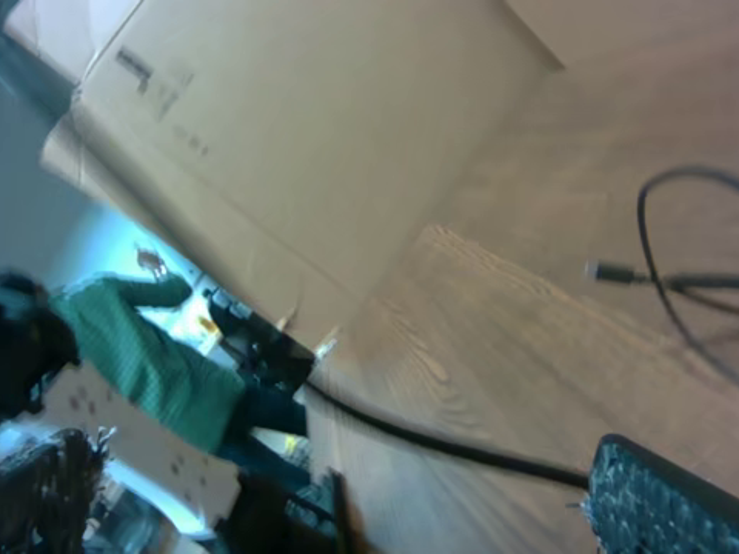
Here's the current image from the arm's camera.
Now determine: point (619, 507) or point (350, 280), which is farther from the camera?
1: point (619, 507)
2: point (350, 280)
2
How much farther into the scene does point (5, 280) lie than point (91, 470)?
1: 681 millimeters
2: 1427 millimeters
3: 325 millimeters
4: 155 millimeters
3
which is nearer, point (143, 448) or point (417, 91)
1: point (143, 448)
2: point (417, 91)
1
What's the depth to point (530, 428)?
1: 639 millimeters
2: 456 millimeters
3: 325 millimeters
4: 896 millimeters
2
